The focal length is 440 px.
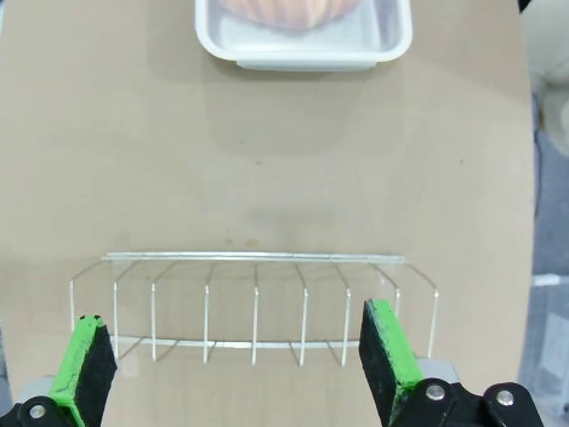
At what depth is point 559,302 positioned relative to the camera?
1.288 metres

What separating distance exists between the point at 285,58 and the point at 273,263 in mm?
195

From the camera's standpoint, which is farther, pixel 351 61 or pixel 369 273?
pixel 369 273

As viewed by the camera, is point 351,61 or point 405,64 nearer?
point 351,61

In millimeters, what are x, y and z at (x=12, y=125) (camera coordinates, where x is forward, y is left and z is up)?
(418, 299, 100)

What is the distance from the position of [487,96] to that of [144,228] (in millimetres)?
390

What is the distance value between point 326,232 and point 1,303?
0.368 meters

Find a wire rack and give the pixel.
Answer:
[252, 311]

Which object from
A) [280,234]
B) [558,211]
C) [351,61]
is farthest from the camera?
[558,211]

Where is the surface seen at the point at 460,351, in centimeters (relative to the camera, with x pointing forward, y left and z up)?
(43.9, -19.3, -14.8)

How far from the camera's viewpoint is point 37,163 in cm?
41.9

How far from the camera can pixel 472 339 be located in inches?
17.30

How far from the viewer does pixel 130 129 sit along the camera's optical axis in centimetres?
42.3

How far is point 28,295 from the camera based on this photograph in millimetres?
418

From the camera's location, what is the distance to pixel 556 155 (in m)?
1.327

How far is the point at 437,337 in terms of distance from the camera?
17.22 inches

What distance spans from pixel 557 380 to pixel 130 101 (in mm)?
1589

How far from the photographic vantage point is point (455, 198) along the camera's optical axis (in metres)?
0.438
